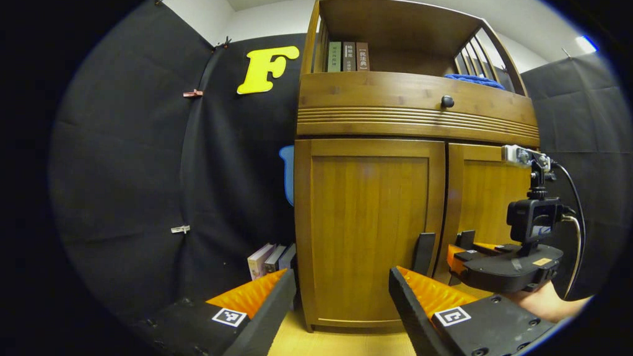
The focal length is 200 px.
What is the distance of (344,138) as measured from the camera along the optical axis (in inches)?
13.71

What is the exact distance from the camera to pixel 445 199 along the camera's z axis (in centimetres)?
30.7

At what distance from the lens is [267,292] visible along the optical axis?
0.108m

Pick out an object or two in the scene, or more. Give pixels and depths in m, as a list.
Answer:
- shoe cabinet (379, 118): 0.330 m
- drawer knob (447, 102): 0.278 m
- top shelf (409, 61): 0.646 m

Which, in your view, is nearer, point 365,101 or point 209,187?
point 365,101

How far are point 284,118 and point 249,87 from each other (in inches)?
10.88

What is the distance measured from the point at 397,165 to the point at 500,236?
30.2 cm

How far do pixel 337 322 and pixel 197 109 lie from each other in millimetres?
1116

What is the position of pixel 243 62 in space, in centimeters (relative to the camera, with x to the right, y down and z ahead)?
(-40.9, -67.8, 82.6)

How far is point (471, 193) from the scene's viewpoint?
0.286 meters

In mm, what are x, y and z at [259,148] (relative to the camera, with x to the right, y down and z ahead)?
(-247, -144, 823)

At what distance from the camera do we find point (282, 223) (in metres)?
0.830

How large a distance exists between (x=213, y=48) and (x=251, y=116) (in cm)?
66.3

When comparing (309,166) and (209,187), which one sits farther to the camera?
(209,187)

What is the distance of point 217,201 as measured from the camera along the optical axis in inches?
33.20

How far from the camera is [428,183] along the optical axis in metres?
0.314

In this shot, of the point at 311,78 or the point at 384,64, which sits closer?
the point at 311,78

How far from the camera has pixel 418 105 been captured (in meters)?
0.313
